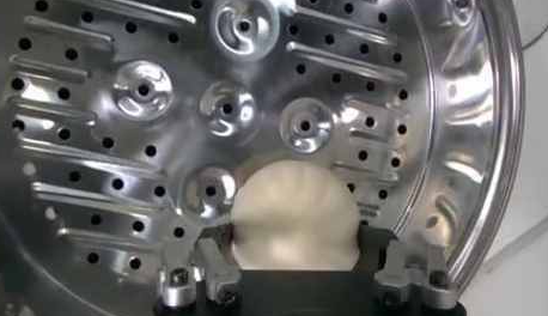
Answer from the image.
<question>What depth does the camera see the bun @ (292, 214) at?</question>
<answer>about 23.0 cm</answer>
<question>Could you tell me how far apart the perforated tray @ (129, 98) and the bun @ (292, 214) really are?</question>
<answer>about 11.7 cm</answer>
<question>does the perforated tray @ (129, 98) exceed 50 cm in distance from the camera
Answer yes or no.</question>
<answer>no</answer>
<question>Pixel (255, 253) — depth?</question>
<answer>about 23.1 cm</answer>
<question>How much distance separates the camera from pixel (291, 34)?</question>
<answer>about 24.9 cm</answer>
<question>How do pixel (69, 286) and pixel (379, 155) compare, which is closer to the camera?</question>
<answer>pixel (69, 286)</answer>
